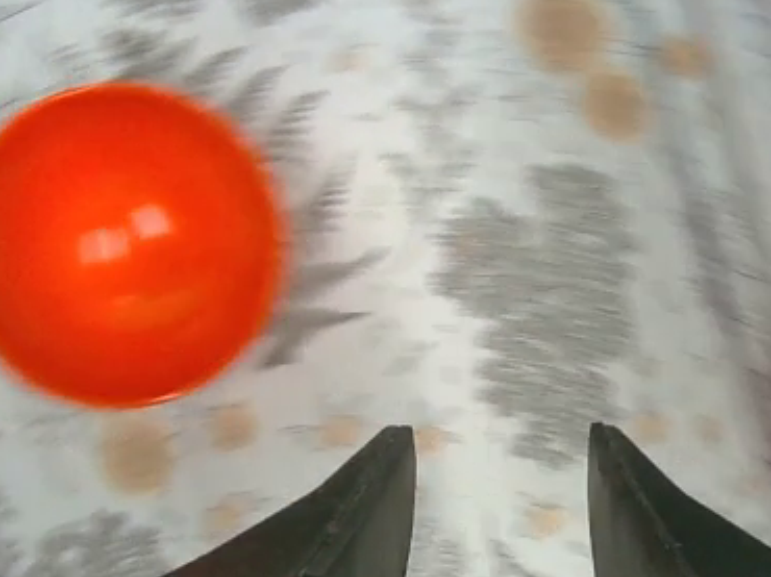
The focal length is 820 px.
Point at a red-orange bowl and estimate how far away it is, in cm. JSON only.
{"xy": [119, 244], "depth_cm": 30.4}
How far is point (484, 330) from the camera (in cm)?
34.8
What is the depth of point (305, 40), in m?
0.346
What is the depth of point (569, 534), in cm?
34.8
